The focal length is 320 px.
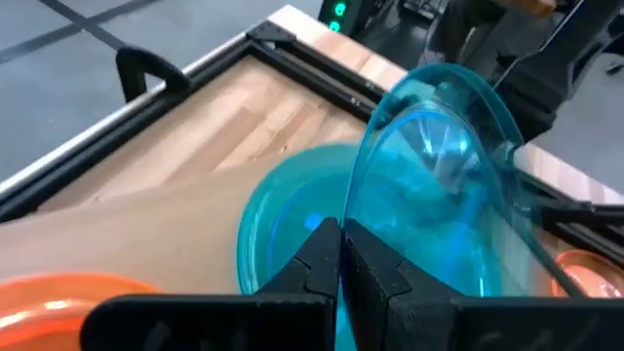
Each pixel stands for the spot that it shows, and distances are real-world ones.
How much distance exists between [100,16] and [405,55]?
1.705 metres

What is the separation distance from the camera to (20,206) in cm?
28.9

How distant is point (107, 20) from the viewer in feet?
5.400

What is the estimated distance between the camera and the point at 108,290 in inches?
5.56

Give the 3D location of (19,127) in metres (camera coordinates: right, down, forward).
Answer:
(-1.134, -0.195, 1.199)

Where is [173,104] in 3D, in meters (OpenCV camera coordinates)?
(-0.177, -0.091, 0.393)

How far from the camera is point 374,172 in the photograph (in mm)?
138

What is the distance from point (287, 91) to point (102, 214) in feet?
1.143

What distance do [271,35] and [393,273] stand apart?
0.501m

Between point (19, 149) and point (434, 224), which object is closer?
point (434, 224)

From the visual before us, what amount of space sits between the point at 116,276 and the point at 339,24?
1765 mm

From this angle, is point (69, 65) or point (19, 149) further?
point (69, 65)

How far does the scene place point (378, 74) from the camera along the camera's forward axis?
548 millimetres

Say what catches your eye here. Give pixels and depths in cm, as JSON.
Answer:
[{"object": "translucent teal-blue round plastic plate", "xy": [444, 196], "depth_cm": 15.7}]

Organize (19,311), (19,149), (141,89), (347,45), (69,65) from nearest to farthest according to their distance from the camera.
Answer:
(19,311) → (141,89) → (347,45) → (19,149) → (69,65)

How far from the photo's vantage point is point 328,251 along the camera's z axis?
78mm

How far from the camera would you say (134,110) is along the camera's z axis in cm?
36.7

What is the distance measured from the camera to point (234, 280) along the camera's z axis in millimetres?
165
